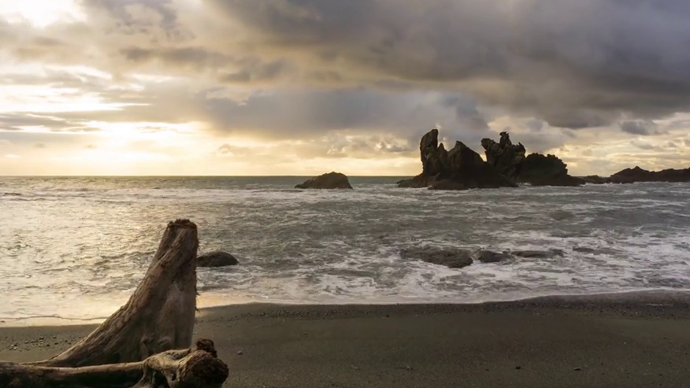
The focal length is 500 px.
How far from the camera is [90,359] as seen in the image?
3.51 m

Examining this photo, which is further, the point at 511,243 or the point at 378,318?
the point at 511,243

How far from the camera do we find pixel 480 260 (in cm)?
1239

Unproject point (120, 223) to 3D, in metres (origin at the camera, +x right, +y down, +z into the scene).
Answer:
(-9.95, 1.28, 22.47)

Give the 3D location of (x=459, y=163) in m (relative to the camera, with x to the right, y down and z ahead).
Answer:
(15.12, -4.07, 66.08)

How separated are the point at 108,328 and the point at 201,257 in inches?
335

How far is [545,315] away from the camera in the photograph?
24.9 feet

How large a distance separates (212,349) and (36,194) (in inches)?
2129

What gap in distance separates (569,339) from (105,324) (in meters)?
5.35

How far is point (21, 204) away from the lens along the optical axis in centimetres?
3455

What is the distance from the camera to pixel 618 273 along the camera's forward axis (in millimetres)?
11037

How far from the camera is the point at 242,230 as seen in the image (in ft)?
63.4

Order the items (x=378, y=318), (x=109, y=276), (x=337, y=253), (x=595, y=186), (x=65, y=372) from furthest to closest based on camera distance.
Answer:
(x=595, y=186)
(x=337, y=253)
(x=109, y=276)
(x=378, y=318)
(x=65, y=372)

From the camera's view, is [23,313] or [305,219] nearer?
[23,313]

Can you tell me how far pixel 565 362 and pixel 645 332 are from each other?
1.97 metres

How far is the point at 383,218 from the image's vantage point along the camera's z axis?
77.0 ft

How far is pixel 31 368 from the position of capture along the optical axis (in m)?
3.02

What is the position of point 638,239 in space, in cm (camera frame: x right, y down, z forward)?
(942, 146, 1619)

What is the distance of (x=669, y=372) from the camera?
5.25 meters

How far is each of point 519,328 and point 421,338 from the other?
1413 mm

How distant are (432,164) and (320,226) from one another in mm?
51850

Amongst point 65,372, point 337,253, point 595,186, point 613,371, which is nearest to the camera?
point 65,372

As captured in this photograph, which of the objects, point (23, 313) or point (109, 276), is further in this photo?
point (109, 276)
